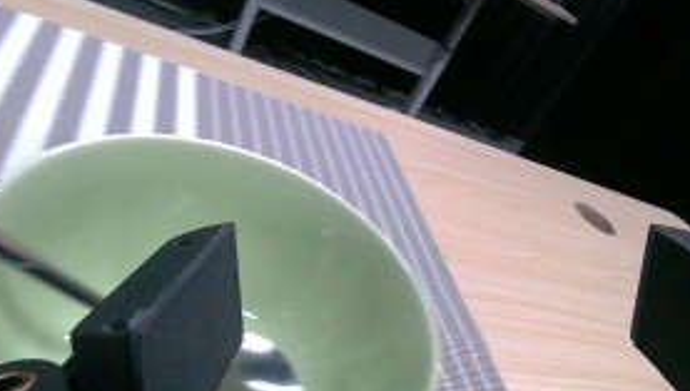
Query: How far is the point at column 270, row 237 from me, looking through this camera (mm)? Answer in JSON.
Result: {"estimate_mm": 201}
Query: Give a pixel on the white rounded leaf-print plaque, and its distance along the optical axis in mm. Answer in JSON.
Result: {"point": null, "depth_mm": null}
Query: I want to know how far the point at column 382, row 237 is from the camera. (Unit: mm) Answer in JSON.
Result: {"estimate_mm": 190}
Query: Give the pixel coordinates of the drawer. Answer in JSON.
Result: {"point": null}
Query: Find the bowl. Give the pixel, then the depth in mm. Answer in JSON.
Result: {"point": [275, 245], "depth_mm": 202}
